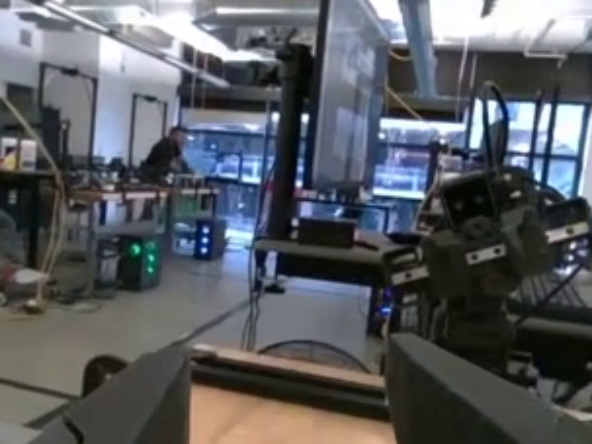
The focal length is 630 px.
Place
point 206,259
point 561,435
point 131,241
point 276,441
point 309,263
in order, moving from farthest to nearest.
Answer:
point 206,259 → point 131,241 → point 309,263 → point 276,441 → point 561,435

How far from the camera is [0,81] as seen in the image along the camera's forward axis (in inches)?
211.45

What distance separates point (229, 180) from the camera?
18.411 ft

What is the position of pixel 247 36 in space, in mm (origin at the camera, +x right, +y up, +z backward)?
(-451, 1648, -5687)

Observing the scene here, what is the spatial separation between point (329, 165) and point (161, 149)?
4306 millimetres

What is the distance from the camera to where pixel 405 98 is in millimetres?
5420

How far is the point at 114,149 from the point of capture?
5.55 metres

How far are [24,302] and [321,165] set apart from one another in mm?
3673

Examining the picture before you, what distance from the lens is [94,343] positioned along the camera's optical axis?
365.9cm

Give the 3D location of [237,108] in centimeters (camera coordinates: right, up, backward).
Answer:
(-53.3, 99.6, -561.7)

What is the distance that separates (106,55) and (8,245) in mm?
1898

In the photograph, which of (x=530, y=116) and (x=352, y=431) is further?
(x=530, y=116)

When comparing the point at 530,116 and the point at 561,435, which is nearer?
the point at 561,435

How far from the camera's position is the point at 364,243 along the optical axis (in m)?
1.32

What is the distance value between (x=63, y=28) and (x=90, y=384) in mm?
5361

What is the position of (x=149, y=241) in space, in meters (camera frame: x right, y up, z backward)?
(-1.280, -0.171, -5.393)

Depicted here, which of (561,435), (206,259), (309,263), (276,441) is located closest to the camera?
(561,435)

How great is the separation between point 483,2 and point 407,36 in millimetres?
666

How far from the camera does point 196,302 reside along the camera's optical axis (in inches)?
196.28

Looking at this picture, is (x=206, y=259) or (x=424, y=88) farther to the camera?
(x=206, y=259)

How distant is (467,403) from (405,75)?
5629 mm

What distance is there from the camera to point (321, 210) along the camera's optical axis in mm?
1516

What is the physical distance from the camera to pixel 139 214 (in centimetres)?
559.5
